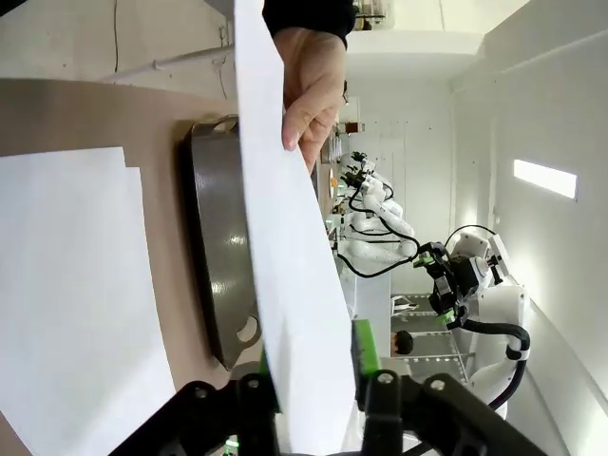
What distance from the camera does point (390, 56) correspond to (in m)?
3.350

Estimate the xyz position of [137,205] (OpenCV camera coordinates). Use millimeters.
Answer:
(-183, -28, 350)

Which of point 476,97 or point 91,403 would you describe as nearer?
point 91,403

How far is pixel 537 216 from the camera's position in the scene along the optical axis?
2.334 meters

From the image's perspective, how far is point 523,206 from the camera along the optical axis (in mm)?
2585

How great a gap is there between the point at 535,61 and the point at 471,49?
1106 millimetres

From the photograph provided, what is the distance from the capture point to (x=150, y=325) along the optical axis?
0.368 m

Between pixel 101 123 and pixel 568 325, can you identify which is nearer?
pixel 101 123

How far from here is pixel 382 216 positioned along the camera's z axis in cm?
218.3

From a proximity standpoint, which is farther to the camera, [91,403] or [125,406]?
[125,406]

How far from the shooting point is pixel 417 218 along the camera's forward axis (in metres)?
5.115

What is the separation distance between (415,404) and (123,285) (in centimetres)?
32.2

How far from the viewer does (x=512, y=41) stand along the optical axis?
2267 millimetres

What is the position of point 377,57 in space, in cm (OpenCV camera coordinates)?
(83.1, -193.2, 342.5)

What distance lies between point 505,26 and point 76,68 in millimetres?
3236

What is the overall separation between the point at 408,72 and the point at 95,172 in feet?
14.881

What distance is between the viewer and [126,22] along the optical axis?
4.471 feet

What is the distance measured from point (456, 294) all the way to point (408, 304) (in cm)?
486.3

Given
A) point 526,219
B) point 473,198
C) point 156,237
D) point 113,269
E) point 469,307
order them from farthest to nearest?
1. point 473,198
2. point 526,219
3. point 469,307
4. point 156,237
5. point 113,269

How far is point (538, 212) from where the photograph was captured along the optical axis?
231.7 cm

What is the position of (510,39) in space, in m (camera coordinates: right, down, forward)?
(1.833, -1.693, 2.295)

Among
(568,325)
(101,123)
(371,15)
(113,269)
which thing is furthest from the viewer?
(371,15)

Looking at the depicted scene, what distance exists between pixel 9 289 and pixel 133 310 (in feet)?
0.540
